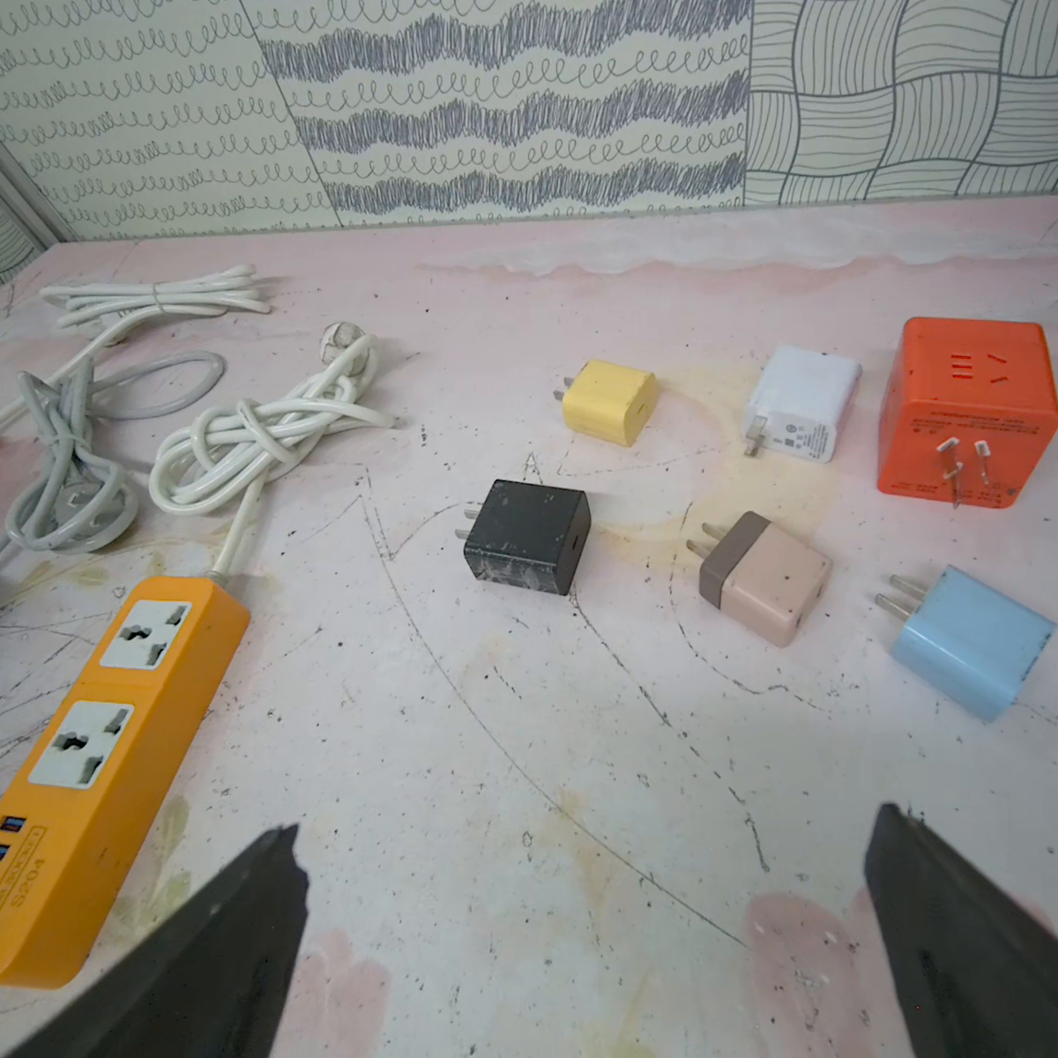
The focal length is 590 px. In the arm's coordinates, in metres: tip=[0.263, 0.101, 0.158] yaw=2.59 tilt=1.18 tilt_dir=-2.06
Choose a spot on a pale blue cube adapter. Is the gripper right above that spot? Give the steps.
Pale blue cube adapter: pixel (971, 640)
Spot straight below the gripper: (644, 973)
Gap right in the picture ≈ 0.133 m
Gap up in the picture ≈ 0.095 m
Picture right, in the arm's axes = (cos(yaw), sin(yaw)) = (cos(2.59), sin(2.59)) = (-0.852, 0.524)
Picture up, in the arm's axes = (-sin(yaw), cos(yaw)) = (-0.524, -0.852)
Move = gap right × picture right + gap up × picture up = 0.133 × (-0.852, 0.524) + 0.095 × (-0.524, -0.852) = (-0.163, -0.011) m
Target = tip + move = (0.263, 0.101) + (-0.163, -0.011) = (0.100, 0.090) m
Length of the move = √((-0.163)² + (-0.011)²) = 0.163 m
Lined up (within 0.02 m)? 0.163 ≥ 0.02, so no
